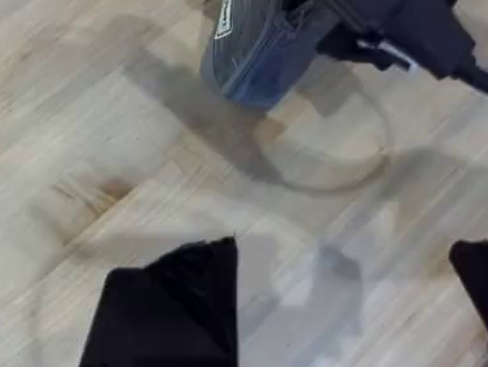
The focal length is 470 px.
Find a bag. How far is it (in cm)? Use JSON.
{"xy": [275, 21], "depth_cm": 34.7}
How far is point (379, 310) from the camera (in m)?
0.42
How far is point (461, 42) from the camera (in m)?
0.26
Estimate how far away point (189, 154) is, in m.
0.41
